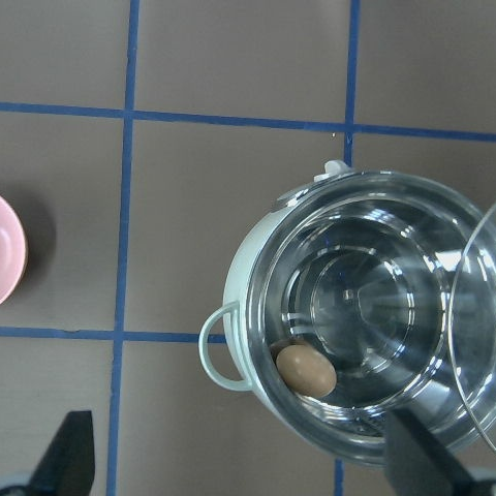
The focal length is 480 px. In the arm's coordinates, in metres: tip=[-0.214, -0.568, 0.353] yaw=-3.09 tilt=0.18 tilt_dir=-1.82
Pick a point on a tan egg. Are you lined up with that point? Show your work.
Tan egg: pixel (307, 372)
Where the gripper would land: (198, 337)
Offset right in the picture ≈ 0.101 m
Offset up in the picture ≈ -0.037 m
Picture right, in the arm's axes = (cos(yaw), sin(yaw)) = (cos(-3.09), sin(-3.09)) = (-0.999, -0.052)
Picture up, in the arm's axes = (-sin(yaw), cos(yaw)) = (0.052, -0.999)
Move = offset right · picture right + offset up · picture up = 0.101 · (-0.999, -0.052) + (-0.037) · (0.052, -0.999) = (-0.103, 0.032) m
Goal = tip + move = (-0.214, -0.568) + (-0.103, 0.032) = (-0.317, -0.536) m
Distance to move = √((-0.103)² + 0.032²) = 0.108 m
Lined up (within 0.02 m)? 0.108 ≥ 0.02, so no
